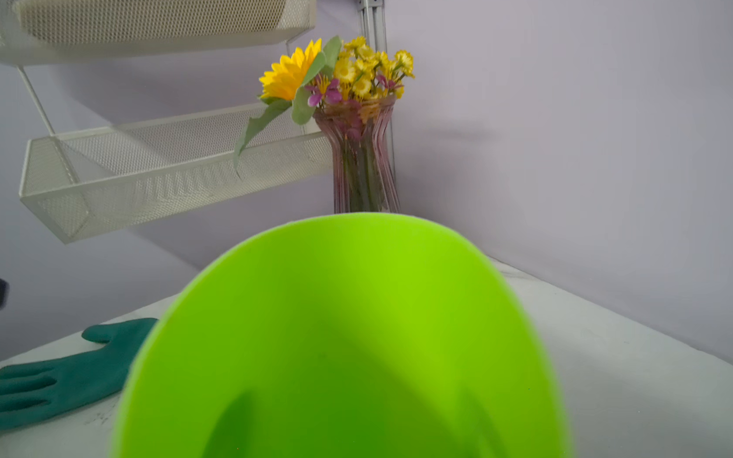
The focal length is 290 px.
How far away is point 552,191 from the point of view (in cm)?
36.2

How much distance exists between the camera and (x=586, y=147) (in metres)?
0.32

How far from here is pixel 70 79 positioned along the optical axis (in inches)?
13.51

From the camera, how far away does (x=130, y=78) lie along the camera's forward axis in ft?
1.22

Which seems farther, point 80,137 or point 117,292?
point 117,292

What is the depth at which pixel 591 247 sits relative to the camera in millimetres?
341

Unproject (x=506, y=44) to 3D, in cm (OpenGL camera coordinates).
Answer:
(16.5, 20.4, -36.0)

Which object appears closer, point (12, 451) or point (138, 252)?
point (12, 451)

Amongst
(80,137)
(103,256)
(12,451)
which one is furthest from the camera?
(103,256)

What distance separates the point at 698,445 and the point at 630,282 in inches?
5.95

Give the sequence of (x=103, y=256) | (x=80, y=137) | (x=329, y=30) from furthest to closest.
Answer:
(x=329, y=30)
(x=103, y=256)
(x=80, y=137)

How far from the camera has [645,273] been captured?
1.003 feet

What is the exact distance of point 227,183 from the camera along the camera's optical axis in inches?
13.86

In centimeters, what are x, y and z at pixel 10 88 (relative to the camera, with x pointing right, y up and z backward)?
(-41.9, 15.3, -32.3)

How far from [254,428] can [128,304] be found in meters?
0.49

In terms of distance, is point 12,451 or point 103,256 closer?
point 12,451

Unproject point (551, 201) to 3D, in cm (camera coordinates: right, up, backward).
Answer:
(22.0, 3.1, -36.6)

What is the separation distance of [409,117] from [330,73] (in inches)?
11.37

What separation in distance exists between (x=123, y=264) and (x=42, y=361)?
154 millimetres

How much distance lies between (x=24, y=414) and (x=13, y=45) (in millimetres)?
320

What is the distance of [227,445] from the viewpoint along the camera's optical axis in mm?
78

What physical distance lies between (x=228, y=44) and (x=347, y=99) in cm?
20.0

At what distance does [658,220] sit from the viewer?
0.940 feet
